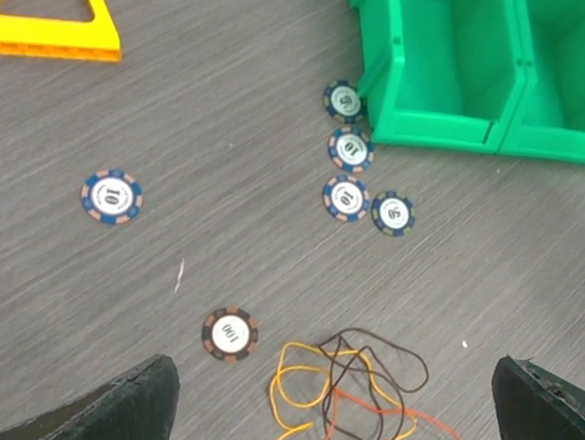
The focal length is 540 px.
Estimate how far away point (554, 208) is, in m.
0.531
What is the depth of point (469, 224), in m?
0.492
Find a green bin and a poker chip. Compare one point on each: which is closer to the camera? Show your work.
Green bin: pixel (447, 74), depth ≈ 51.2 cm
Poker chip: pixel (113, 198), depth ≈ 38.5 cm
Compare the depths: 38.5 < 51.2
Closer to the camera: poker chip
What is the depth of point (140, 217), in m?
0.390
